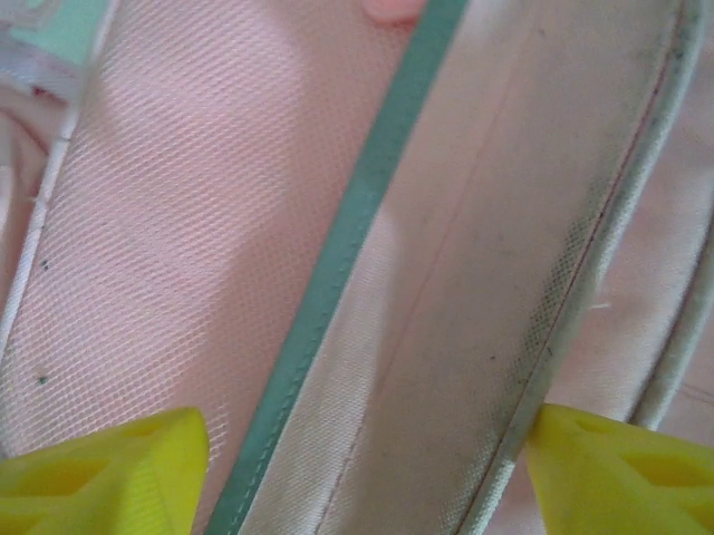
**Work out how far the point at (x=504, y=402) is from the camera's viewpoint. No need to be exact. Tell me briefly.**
Around 9 cm.

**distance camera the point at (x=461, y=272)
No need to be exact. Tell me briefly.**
It's 9 cm away.

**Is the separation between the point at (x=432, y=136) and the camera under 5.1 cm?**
Nope

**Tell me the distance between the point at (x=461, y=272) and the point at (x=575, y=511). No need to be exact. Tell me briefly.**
Close to 5 cm.

